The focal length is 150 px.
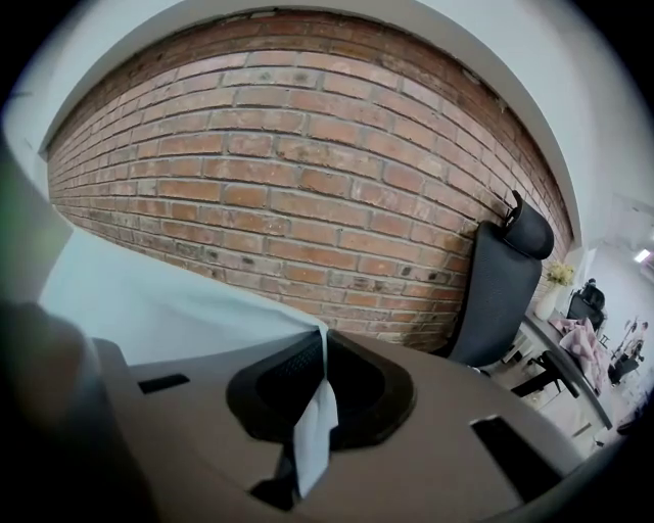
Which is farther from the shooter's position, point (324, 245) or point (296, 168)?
point (324, 245)

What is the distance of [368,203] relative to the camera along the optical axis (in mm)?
349

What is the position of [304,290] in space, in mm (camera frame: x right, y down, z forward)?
(-67, 96, 442)

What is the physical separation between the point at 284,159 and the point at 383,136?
23.1cm

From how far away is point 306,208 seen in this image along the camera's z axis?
1.143 feet

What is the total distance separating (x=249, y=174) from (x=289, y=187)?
0.329 ft

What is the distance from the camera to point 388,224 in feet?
1.22

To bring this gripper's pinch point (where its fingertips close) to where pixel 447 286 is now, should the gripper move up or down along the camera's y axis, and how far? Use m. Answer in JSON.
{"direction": "down", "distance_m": 0.050}

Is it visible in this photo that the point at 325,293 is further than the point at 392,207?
Yes

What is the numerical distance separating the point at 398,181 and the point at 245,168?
359 millimetres

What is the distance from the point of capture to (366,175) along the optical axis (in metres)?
0.32

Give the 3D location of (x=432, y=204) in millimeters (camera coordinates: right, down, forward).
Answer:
(282, -142, 351)

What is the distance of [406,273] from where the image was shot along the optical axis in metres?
0.43

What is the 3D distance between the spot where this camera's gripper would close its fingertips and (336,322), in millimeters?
429

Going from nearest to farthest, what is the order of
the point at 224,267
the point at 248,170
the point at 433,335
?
the point at 248,170
the point at 224,267
the point at 433,335

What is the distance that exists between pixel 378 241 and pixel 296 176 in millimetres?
256

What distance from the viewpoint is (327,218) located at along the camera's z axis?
0.36m

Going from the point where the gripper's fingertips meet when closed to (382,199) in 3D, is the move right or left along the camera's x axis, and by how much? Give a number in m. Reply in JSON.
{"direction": "right", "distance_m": 0.141}

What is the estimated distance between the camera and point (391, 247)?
0.40 metres

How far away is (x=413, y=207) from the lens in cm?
35.4

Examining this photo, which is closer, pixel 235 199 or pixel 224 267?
pixel 235 199

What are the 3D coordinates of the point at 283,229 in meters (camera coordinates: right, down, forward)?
(-0.106, -0.070, 0.366)

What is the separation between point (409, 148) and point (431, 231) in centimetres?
22.7

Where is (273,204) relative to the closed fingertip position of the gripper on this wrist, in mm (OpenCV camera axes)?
(-119, -178, 234)

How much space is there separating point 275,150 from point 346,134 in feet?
0.53

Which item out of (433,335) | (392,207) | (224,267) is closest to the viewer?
(392,207)

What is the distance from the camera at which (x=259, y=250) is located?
0.39m
